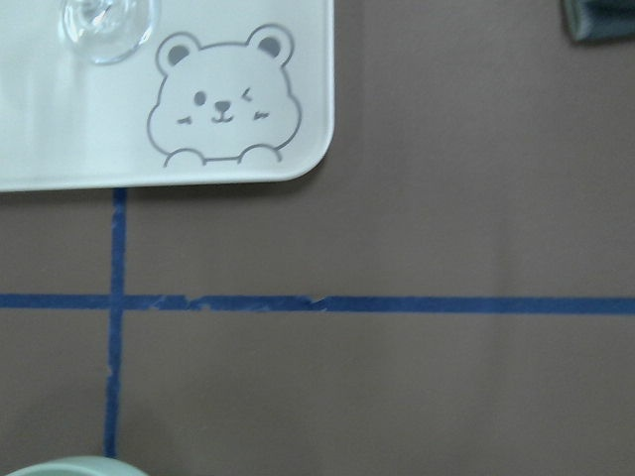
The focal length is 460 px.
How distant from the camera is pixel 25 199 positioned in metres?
0.324

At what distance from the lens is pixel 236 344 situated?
0.297m

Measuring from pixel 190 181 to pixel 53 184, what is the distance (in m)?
0.099

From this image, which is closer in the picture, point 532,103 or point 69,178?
point 532,103

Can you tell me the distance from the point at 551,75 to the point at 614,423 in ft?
0.690

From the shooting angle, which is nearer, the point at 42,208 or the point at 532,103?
the point at 532,103

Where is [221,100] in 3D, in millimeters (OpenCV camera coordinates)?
(-65, -91, 308)

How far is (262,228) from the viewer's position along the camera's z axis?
300 mm

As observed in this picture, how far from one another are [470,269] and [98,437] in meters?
0.266

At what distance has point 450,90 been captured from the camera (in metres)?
0.291

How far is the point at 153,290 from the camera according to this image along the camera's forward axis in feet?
1.006

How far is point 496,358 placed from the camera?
275 millimetres

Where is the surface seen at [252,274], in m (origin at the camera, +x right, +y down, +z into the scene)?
(-0.043, 0.025, 0.299)

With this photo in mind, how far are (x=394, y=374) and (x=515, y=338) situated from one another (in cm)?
7.5

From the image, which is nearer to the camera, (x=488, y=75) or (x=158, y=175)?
(x=488, y=75)

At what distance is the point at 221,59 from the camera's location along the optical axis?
1.017ft

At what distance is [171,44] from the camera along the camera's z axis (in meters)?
0.316

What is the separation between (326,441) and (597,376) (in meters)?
0.165

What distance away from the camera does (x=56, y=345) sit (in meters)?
0.313

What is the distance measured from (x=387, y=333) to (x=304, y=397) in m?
0.066

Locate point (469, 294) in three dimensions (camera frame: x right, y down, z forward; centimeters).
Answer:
(9.2, 3.5, 28.0)
